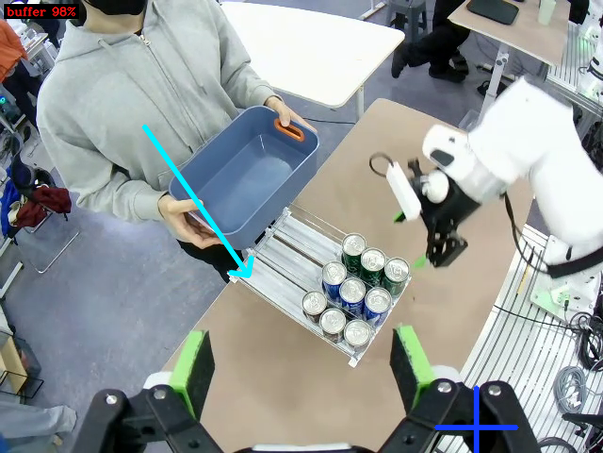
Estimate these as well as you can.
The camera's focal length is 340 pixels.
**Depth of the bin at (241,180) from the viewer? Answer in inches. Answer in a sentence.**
It's about 29.4 inches away.

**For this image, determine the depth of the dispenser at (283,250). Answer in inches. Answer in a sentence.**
That's 34.1 inches.

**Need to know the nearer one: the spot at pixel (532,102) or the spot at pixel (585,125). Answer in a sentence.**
The spot at pixel (532,102) is nearer the lens.

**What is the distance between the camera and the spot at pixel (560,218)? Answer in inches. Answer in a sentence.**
It's 13.5 inches away.

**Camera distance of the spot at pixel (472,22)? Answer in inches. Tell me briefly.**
Around 50.4 inches.

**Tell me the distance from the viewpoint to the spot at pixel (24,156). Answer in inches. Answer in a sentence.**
The depth is 108.4 inches.

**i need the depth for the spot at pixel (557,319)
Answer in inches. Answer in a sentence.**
The camera is 30.7 inches from the spot at pixel (557,319).

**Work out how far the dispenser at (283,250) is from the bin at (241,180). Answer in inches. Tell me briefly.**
8.6 inches or so.

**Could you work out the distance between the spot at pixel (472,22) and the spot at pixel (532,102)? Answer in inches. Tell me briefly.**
Estimated: 55.7 inches.

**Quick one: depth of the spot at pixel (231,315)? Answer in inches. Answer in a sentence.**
I'd estimate 31.9 inches.

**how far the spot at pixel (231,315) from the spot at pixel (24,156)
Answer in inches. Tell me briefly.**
About 141.9 inches.

